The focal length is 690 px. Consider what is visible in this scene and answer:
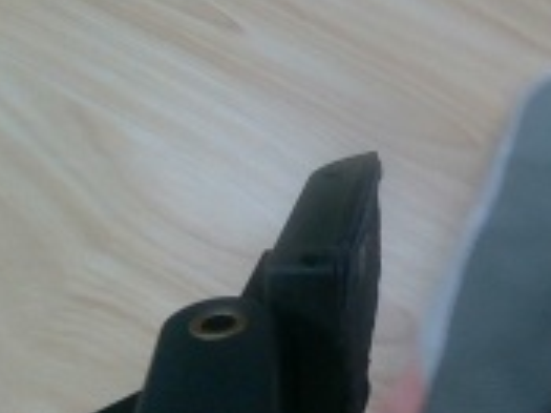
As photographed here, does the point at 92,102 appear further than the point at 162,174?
Yes

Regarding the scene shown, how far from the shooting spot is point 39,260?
8.78 inches

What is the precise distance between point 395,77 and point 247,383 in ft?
0.601

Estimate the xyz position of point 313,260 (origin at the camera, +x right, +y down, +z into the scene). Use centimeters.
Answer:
(0.4, 0.6, 7.7)

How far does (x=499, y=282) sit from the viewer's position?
0.159 m

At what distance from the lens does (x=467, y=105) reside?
0.726 ft

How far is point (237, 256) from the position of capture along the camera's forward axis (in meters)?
0.210

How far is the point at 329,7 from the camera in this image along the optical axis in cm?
25.4

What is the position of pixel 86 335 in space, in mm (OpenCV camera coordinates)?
(-51, 36, 208)

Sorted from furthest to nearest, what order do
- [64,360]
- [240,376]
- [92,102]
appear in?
[92,102] → [64,360] → [240,376]

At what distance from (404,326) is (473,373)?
4.2 centimetres

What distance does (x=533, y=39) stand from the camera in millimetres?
230

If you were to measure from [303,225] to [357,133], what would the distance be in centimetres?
14.3

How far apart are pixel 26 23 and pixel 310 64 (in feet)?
0.355

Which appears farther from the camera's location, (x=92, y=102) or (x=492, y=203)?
(x=92, y=102)

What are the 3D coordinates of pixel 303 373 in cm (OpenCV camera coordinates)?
(0.3, 1.8, 7.8)

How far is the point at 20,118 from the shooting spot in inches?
9.91

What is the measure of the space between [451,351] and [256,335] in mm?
94

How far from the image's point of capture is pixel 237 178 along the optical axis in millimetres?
224

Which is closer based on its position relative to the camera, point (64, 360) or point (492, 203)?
point (492, 203)

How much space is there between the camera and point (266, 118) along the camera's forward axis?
234 mm

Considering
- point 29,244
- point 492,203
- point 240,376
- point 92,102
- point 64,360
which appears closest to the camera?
point 240,376

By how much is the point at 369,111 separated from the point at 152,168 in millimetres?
72
